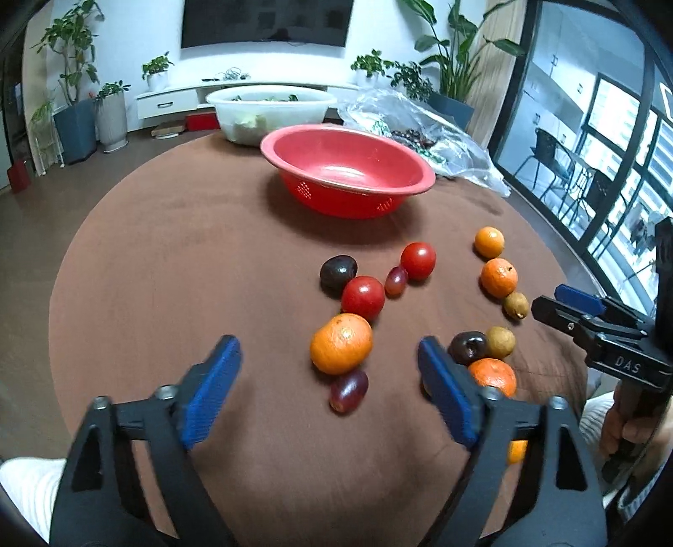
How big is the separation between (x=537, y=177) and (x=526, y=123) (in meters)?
0.632

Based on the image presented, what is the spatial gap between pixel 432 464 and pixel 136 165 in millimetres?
1943

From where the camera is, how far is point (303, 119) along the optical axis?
0.357 meters

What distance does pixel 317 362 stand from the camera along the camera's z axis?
140mm

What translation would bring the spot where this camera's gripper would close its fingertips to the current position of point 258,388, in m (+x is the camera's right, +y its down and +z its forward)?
(-0.042, 0.037, 0.011)

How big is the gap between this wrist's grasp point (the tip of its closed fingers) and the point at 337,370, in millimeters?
24

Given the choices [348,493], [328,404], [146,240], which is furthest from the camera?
[146,240]

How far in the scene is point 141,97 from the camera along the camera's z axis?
1248 mm

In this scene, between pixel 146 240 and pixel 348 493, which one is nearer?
pixel 348 493

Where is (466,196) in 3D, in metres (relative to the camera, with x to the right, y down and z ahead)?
(0.229, -0.122, 0.378)

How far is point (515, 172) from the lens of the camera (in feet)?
7.325

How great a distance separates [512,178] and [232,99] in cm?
267.3

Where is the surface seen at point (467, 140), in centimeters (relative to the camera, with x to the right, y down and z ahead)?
(25.6, -23.8, 38.7)

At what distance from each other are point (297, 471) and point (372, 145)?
37.2 cm

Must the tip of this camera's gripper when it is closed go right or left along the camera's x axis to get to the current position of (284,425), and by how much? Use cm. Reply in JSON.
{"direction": "left", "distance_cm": 2.5}

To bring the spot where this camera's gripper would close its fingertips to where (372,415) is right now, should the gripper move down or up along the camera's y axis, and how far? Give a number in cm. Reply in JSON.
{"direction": "down", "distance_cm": 5.3}

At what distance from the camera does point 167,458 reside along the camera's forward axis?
43mm

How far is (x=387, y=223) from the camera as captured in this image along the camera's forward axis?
0.277 meters

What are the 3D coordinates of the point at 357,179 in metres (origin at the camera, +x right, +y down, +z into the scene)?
(0.038, -0.121, 0.335)

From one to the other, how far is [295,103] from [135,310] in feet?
1.071

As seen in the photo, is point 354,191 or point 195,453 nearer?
point 195,453

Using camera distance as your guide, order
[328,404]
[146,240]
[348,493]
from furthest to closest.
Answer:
[146,240]
[328,404]
[348,493]

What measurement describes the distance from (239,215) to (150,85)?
6.930 feet

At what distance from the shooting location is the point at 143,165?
0.319 meters

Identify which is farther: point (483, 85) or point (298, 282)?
point (483, 85)

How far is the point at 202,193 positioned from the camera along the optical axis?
274 mm

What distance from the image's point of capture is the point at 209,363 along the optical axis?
0.085 metres
